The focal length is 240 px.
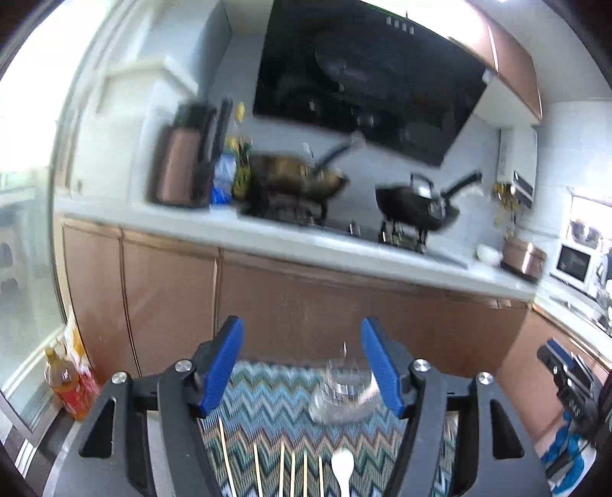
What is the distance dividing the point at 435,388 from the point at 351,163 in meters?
1.04

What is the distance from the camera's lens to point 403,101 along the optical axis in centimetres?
60.7

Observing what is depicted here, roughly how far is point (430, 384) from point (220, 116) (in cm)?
52.1

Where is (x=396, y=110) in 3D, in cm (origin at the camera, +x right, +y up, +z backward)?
(31.2, 49.3, -63.0)

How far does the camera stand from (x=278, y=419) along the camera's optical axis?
1.309 ft

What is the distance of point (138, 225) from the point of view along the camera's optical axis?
0.42 metres

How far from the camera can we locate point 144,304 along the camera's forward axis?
0.48 m

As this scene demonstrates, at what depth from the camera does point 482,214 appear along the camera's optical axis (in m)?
1.10

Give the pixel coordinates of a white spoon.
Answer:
(341, 468)

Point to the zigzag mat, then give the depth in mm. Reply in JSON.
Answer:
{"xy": [268, 398], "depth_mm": 451}

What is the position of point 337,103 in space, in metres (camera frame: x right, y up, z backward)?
(0.135, 0.612, -0.783)

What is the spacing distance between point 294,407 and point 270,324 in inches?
7.89

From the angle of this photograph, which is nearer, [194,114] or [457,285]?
[194,114]

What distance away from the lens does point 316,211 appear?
2.562 feet

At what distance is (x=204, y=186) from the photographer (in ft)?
1.55

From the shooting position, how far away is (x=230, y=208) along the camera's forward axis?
2.105 feet

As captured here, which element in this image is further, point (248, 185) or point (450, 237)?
point (450, 237)

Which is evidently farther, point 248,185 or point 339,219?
point 339,219

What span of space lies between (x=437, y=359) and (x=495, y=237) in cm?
107.3

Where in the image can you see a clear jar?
(342, 398)
